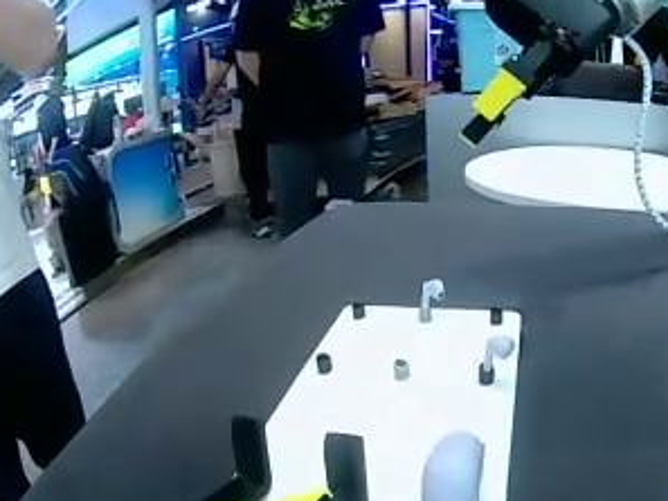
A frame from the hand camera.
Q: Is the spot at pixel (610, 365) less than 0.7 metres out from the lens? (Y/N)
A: Y
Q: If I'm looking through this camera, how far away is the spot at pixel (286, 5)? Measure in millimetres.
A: I'd estimate 1435 millimetres.
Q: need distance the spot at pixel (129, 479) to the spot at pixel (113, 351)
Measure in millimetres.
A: approx 1985 millimetres
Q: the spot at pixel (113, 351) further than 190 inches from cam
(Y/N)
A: N
